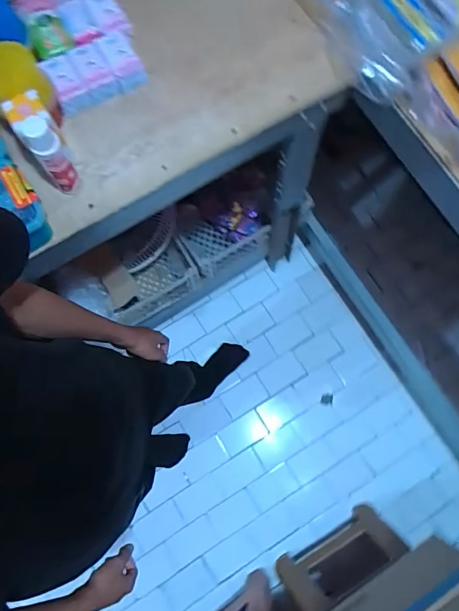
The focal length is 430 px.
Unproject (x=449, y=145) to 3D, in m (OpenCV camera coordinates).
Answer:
(0.372, -0.268, 0.734)

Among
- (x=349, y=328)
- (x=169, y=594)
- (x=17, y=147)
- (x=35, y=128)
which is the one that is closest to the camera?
(x=35, y=128)

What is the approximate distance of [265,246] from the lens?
137.2cm

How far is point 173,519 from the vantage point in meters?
1.293

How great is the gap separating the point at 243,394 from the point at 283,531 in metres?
0.442

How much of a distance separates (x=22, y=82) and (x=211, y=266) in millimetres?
682

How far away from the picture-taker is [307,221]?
1.446 meters

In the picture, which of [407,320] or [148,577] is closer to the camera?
[148,577]

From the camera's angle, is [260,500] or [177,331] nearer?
[260,500]

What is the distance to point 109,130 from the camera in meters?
0.766

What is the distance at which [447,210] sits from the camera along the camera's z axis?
2.812ft

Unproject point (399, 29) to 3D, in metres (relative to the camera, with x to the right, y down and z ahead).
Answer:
(0.279, -0.448, 0.727)

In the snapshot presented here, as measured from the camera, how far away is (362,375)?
140.2 cm

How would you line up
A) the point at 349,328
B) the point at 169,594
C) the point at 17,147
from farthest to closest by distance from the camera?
1. the point at 349,328
2. the point at 169,594
3. the point at 17,147

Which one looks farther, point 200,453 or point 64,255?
point 200,453

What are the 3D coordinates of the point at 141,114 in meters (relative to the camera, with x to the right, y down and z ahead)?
(-0.150, -0.327, 0.777)

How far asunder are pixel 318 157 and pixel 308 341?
2.199ft

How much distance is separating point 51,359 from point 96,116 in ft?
1.706

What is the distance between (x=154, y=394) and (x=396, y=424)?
929 millimetres

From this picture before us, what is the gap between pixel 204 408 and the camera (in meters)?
1.385

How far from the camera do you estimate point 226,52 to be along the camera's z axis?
80.2cm

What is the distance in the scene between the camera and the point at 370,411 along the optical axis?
1.364 meters

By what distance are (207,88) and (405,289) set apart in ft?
3.480
